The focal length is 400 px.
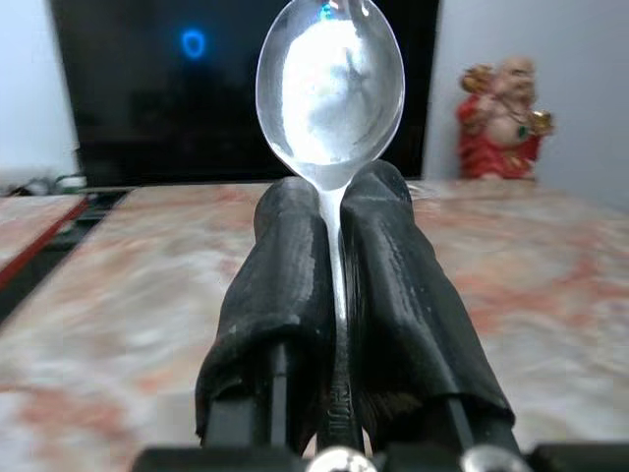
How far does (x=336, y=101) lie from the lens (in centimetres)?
11.1

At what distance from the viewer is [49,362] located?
0.327m

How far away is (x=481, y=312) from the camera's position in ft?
1.389

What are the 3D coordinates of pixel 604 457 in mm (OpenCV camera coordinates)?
(39, 30, 53)

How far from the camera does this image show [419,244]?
0.231 feet

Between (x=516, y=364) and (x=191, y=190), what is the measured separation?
0.705 m

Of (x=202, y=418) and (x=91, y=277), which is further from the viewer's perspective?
(x=91, y=277)

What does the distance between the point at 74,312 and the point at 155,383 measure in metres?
0.149

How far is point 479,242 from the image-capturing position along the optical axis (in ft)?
2.051

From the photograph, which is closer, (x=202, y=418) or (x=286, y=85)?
(x=202, y=418)

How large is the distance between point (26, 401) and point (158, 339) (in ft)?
0.330

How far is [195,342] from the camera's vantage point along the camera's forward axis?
355mm

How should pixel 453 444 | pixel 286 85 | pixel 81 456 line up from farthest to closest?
1. pixel 81 456
2. pixel 286 85
3. pixel 453 444

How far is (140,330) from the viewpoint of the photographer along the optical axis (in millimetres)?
371

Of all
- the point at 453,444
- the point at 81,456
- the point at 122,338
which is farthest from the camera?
the point at 122,338

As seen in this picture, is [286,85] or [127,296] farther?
[127,296]

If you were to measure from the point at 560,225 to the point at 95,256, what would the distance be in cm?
79.6

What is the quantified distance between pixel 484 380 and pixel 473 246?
1.898 ft

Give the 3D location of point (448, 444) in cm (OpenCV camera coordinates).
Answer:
(2.1, 3.3, 6.1)

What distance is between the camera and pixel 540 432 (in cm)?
27.5

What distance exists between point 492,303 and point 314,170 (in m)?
0.402

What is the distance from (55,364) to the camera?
32.4cm

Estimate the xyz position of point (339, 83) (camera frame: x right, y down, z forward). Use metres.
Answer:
(0.008, -0.040, 0.110)
